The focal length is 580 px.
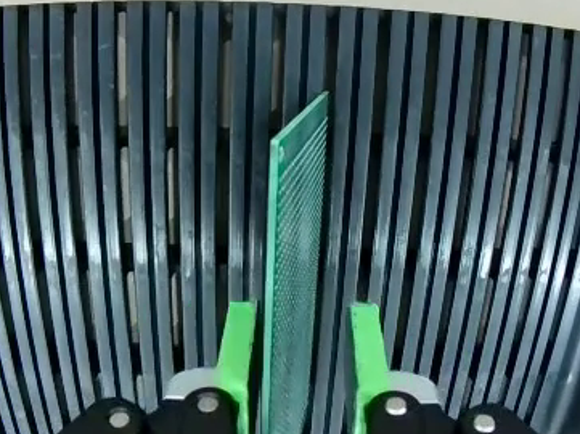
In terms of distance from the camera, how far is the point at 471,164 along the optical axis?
18.1 cm

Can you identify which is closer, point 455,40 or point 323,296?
point 455,40

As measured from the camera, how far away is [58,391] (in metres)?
0.205

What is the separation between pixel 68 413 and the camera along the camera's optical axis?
0.690 feet

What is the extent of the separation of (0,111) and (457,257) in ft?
0.522

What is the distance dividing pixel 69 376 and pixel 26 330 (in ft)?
0.079

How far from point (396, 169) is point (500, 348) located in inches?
3.30

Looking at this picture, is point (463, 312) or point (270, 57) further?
point (463, 312)

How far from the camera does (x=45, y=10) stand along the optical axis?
0.156 m

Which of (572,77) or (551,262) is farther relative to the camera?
(551,262)

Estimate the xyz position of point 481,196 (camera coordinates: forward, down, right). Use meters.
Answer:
(0.180, -0.006, 0.062)

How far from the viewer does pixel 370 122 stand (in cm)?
17.2

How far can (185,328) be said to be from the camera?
0.194 m

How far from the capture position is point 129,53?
161 millimetres

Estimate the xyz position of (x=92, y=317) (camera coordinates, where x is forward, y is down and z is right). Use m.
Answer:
(0.196, 0.037, -0.071)

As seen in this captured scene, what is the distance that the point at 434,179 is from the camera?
0.178 meters

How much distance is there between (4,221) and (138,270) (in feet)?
0.162

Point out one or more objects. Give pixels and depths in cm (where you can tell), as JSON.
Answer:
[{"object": "long black ribbed rack", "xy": [23, 230], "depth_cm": 17.9}, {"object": "thin green perforated board", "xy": [298, 246]}]
